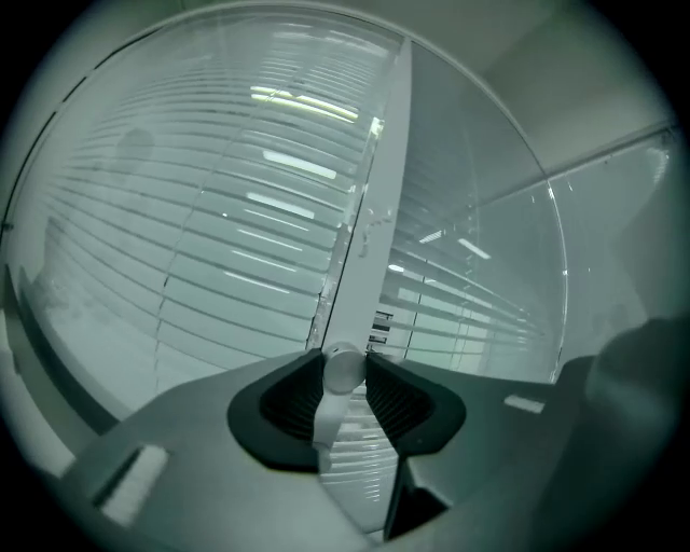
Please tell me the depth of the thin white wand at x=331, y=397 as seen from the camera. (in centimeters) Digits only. 10.8
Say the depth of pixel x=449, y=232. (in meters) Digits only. 0.188
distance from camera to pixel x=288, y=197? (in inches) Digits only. 5.3
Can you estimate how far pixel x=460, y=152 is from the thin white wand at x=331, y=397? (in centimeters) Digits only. 41.2
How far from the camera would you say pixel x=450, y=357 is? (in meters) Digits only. 0.185
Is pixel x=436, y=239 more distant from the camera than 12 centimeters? Yes
